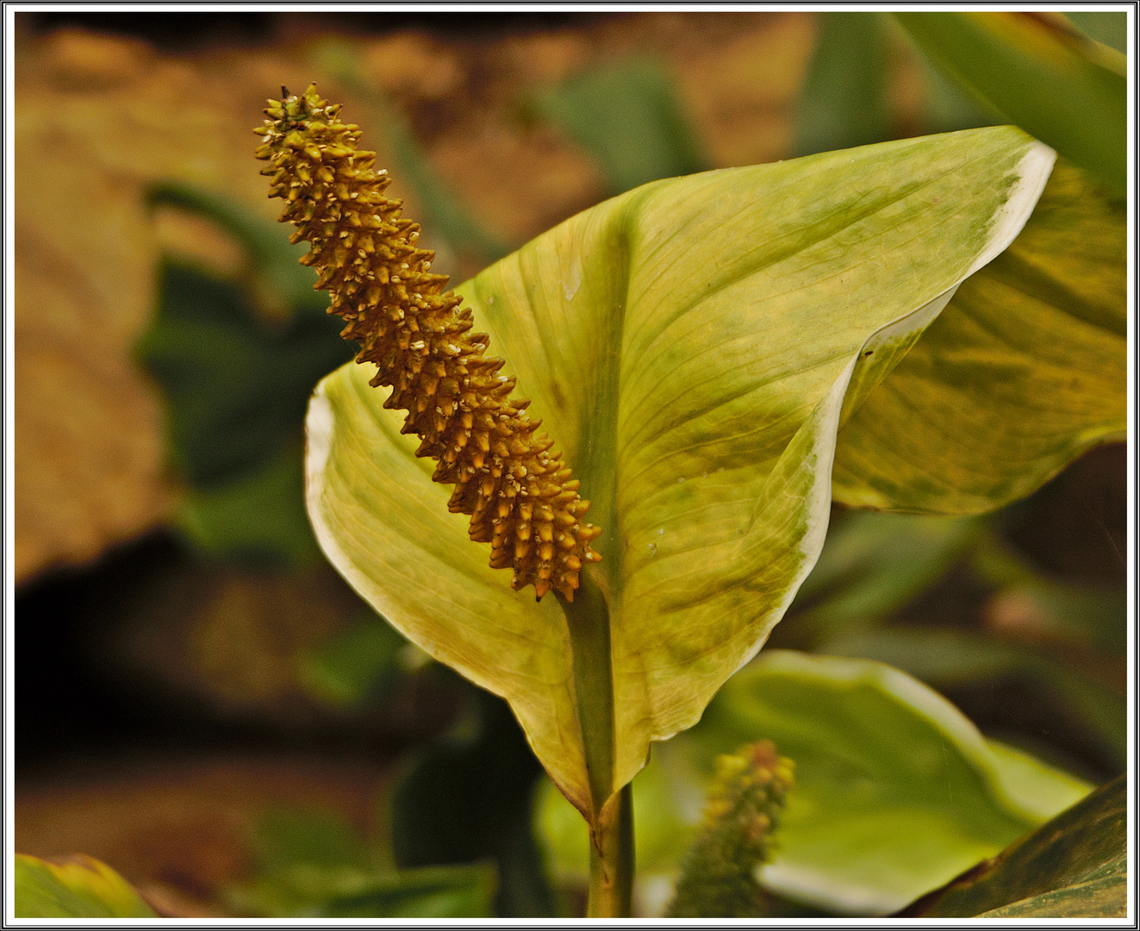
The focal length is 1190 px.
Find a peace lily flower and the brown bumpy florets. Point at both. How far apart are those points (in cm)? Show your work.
Peace lily flower: pixel (642, 416), depth ≈ 15.6 cm
Brown bumpy florets: pixel (424, 347), depth ≈ 14.5 cm
Difference across the image ≈ 2.8 cm
Depth difference = 15.6 - 14.5 = 1.1 cm
Distance = √(difference across the image² + depth difference²) = √(2.8² + 1.1²) = 3.0 cm
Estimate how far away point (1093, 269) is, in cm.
17.6
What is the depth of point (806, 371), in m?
0.146
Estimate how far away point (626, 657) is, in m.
0.153
